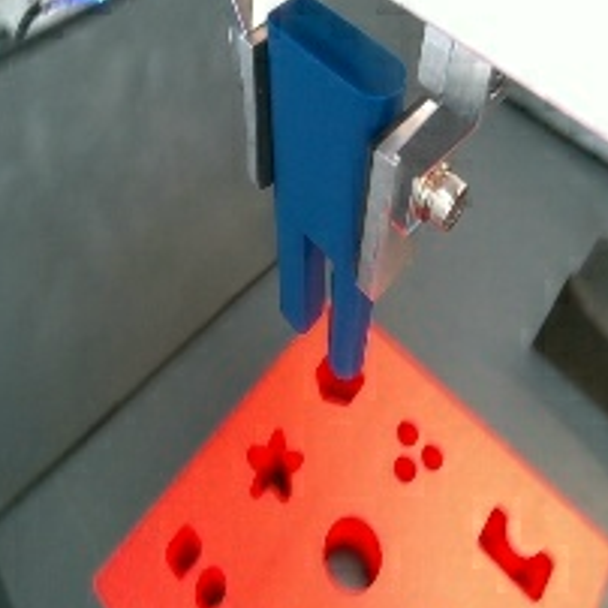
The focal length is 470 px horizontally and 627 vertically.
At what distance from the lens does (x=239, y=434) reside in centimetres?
32.6

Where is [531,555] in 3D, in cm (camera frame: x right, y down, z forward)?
(14.1, 11.7, 29.2)

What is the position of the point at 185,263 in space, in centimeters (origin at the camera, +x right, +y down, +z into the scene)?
(-10.4, -2.7, 41.0)

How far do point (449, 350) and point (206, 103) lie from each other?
0.27 metres

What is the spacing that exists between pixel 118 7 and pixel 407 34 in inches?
12.37

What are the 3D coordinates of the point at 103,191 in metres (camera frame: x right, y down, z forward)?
(-0.159, -0.067, 0.371)

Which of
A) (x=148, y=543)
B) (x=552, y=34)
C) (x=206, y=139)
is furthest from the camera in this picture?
(x=206, y=139)

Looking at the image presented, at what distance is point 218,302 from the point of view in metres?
0.43

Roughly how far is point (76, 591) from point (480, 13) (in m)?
0.36

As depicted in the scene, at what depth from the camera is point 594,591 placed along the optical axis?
28.2 cm

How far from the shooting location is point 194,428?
1.252ft

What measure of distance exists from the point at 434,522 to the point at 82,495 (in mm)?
258

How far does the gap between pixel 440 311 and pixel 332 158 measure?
338 mm

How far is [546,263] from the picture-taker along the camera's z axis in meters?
0.47

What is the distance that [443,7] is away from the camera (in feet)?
0.25

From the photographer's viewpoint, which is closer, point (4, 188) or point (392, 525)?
point (392, 525)

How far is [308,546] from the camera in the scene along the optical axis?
292 mm

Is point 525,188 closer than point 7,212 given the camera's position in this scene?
No

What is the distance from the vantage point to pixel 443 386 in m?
0.40

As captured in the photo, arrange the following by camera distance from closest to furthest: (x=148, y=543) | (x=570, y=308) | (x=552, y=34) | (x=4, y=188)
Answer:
(x=552, y=34) → (x=148, y=543) → (x=4, y=188) → (x=570, y=308)

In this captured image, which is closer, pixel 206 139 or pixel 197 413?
pixel 197 413

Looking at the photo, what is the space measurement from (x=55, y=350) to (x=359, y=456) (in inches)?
9.37

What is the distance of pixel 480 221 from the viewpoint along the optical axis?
49.6 cm
